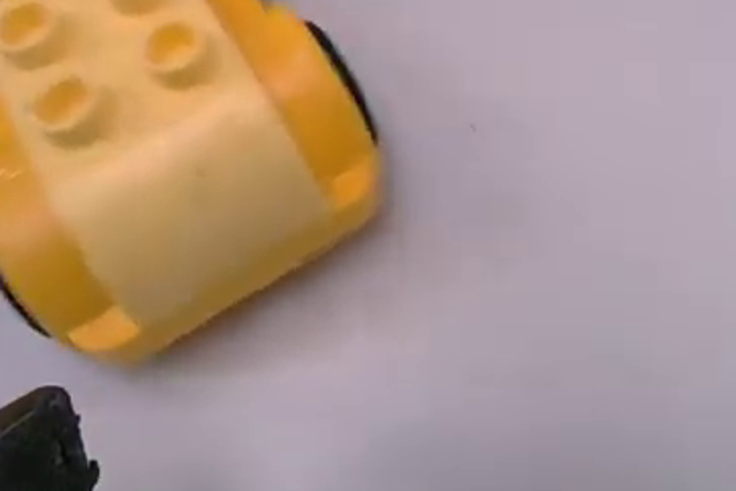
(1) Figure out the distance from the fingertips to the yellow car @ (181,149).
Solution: approximately 0.055 m
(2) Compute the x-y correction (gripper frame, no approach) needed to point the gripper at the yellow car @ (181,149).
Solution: 0.041 m left; 0.022 m up
